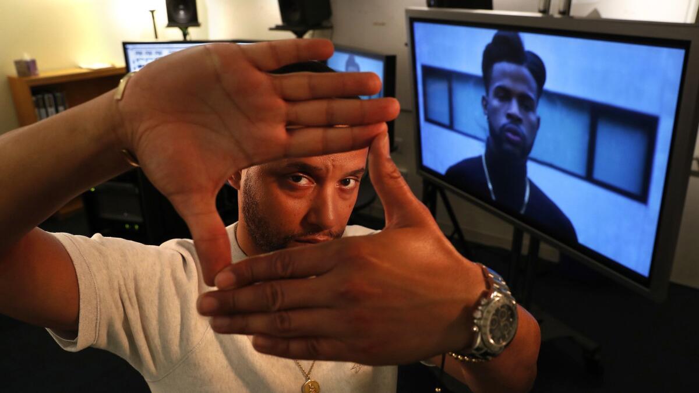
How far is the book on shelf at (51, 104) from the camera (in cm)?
380.9
